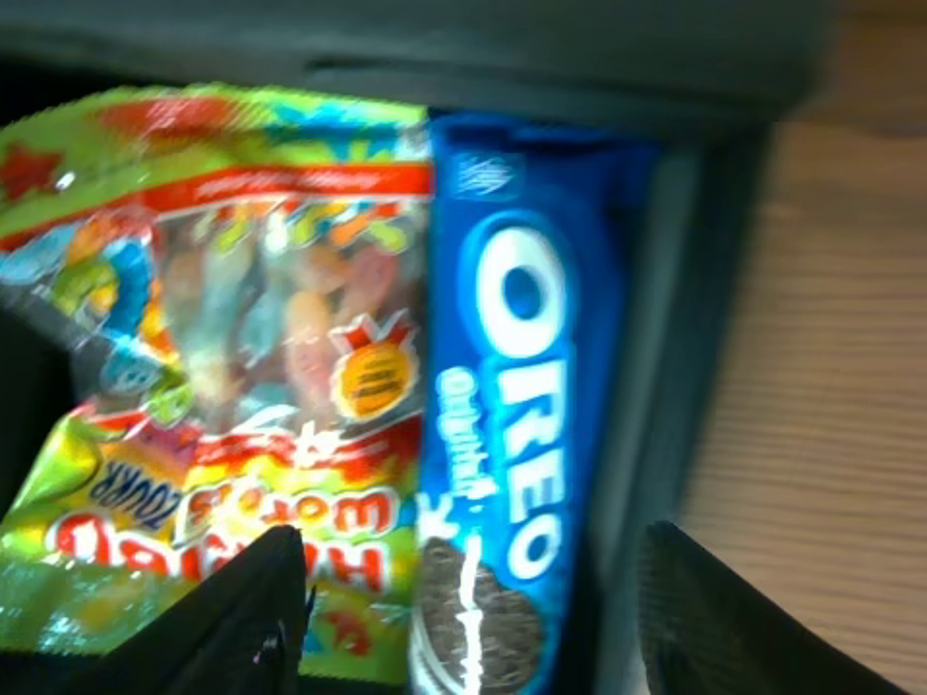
- aligned with the green packet @ <186, 223> within 5 centimeters?
A. Yes B. No
- B.
- What distance along the pointing axis separates the jaws from the green packet @ <186, 223>?
A. 6 centimeters B. 4 centimeters C. 9 centimeters
- C.
- Tell me the end-effector-frame translation to the blue packet @ <538, 198>.
A. 2 centimeters right, 4 centimeters down, 7 centimeters forward B. 2 centimeters right, 4 centimeters up, 7 centimeters forward
- B.
